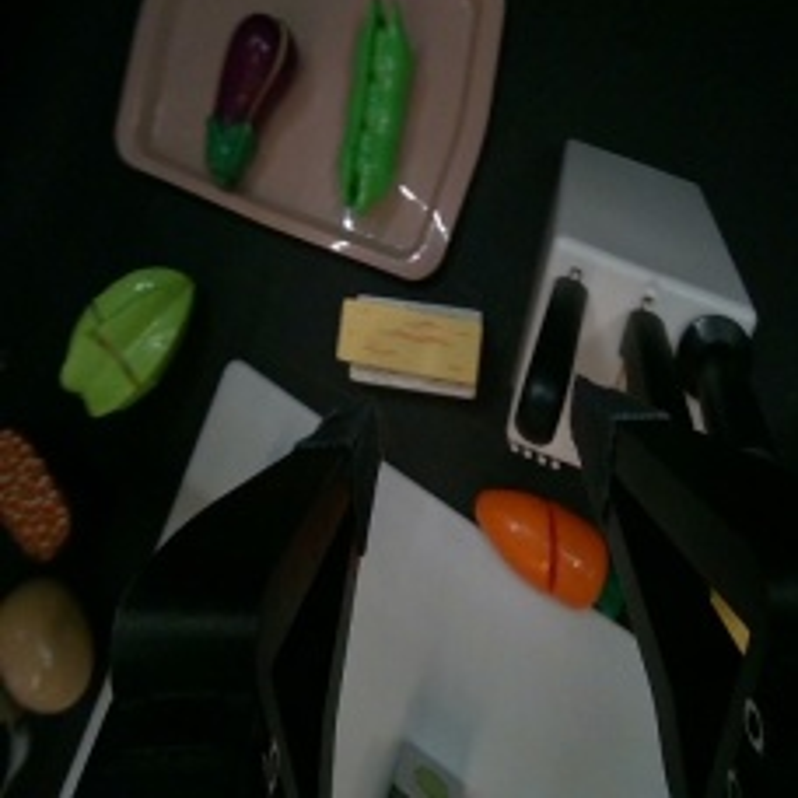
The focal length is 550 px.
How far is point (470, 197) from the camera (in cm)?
33.2
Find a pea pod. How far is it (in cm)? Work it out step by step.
Location: (365, 99)
Opposite edges: (351, 104), (403, 111)
Size in pixels = √((403 - 351)² + (111 - 104)²) = 52 px
Actual size ≈ 2.9 cm
Distance = focal length × actual size / size in pixels = 550 × 2.9 / 52 = 30.7 cm
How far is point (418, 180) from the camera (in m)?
0.330
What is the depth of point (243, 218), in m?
0.349
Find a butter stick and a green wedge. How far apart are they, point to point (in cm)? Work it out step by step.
Butter stick: pixel (407, 337), depth ≈ 29.9 cm
Green wedge: pixel (134, 330), depth ≈ 31.3 cm
Difference across the image ≈ 15.8 cm
Depth difference = 31.3 - 29.9 = 1.4 cm
Distance = √(difference across the image² + depth difference²) = √(15.8² + 1.4²) = 15.9 cm
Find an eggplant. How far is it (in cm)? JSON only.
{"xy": [239, 96], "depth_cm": 31.5}
